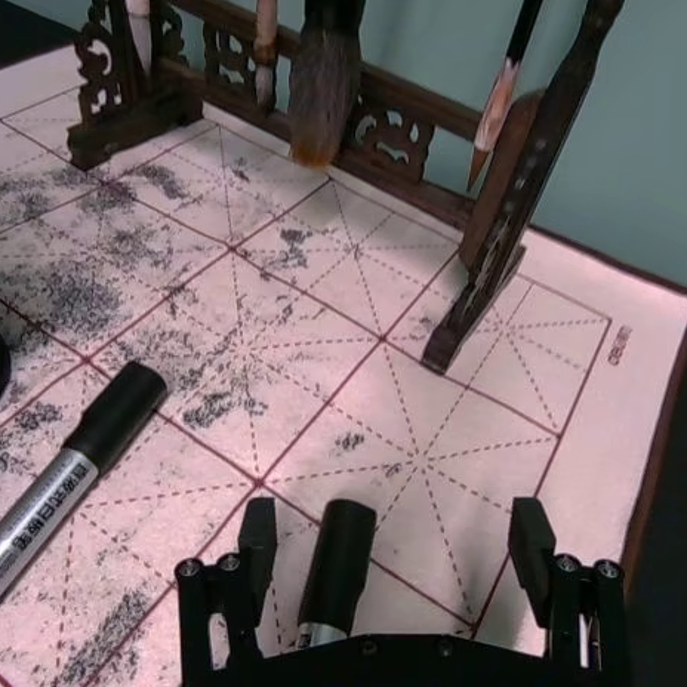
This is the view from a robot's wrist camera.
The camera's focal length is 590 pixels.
End to end, the marker cap spans about 0.043 m.
The width of the marker cap is 0.019 m.
